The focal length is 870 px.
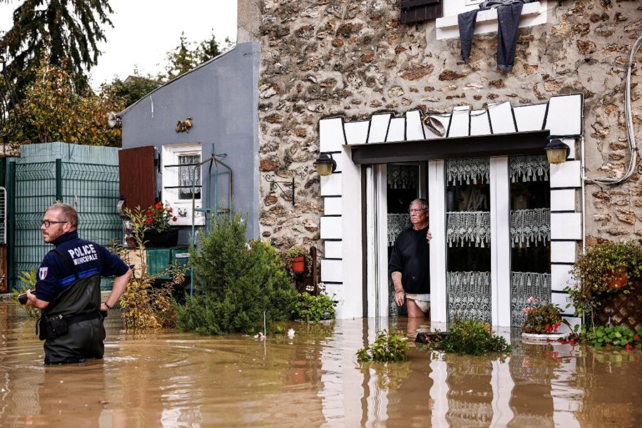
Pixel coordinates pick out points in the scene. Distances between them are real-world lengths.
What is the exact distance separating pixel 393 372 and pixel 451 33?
4.54 metres

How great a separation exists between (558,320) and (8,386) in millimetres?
5407

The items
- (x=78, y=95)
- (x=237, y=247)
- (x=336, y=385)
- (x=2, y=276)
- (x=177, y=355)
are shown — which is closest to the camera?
(x=336, y=385)

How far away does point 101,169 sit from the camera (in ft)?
49.7

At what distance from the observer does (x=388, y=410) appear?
5.95 meters

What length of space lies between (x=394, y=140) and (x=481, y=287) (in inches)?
81.5

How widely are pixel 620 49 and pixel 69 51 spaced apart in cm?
2127

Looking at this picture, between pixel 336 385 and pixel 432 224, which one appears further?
pixel 432 224

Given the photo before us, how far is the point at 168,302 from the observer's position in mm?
11273

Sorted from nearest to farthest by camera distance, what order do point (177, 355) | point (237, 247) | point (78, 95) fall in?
point (177, 355) → point (237, 247) → point (78, 95)

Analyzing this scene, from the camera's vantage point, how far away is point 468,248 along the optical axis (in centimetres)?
1039

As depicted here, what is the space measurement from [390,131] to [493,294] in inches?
91.8

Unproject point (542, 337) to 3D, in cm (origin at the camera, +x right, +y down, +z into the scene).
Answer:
(229, 128, 899)

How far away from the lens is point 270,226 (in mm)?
11727

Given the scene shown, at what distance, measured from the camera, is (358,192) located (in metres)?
11.3

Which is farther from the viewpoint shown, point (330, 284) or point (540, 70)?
point (330, 284)

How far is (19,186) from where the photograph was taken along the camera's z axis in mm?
15414

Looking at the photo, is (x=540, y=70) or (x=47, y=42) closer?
(x=540, y=70)

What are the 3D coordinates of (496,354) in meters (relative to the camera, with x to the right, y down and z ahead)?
(1.65, 1.33, 8.18)

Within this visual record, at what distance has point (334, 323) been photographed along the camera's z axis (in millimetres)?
10766

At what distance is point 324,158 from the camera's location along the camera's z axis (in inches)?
436

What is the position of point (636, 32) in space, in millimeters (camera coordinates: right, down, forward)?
(3239, -1859, 8922)

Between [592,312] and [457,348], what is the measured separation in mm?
1578
